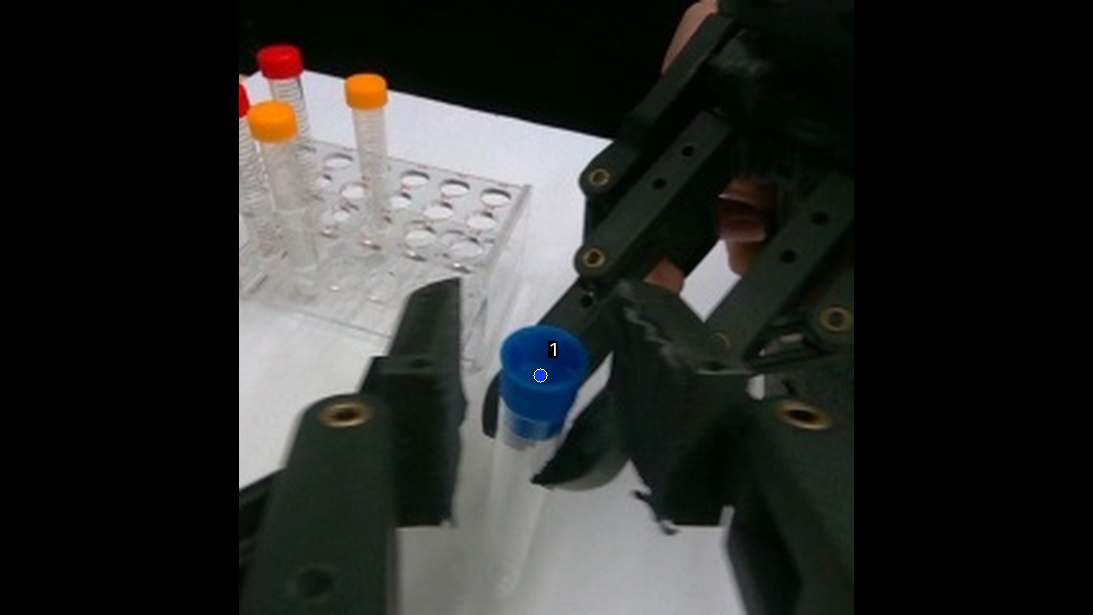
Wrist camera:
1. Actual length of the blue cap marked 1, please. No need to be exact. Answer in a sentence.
The estimated length of the blue cap marked 1 is 1 inch.
